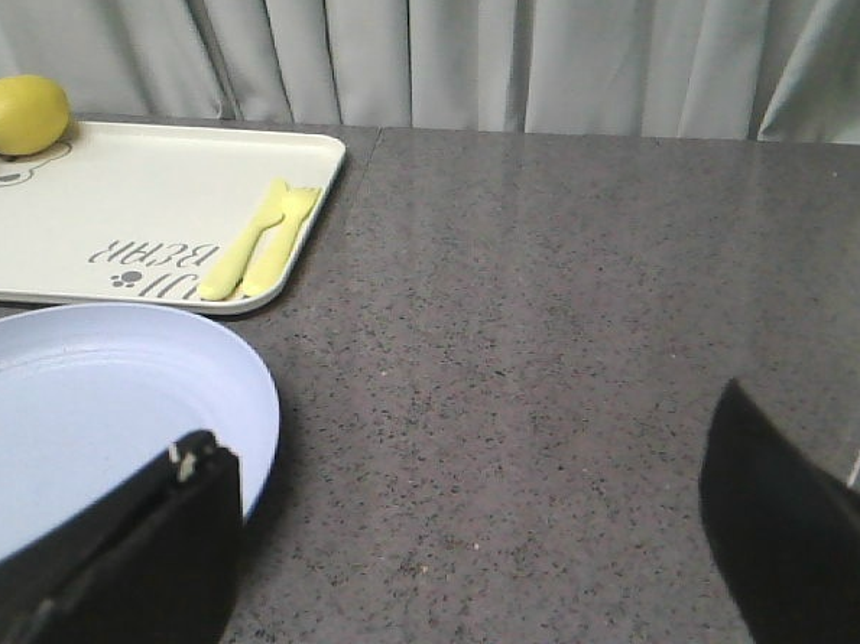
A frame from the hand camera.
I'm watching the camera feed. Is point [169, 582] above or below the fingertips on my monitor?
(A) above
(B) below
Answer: B
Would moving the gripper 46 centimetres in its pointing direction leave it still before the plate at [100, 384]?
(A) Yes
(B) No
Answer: B
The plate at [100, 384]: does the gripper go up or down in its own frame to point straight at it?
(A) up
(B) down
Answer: B
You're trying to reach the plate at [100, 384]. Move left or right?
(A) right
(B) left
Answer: B
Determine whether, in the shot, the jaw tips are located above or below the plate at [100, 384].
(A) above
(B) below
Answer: B
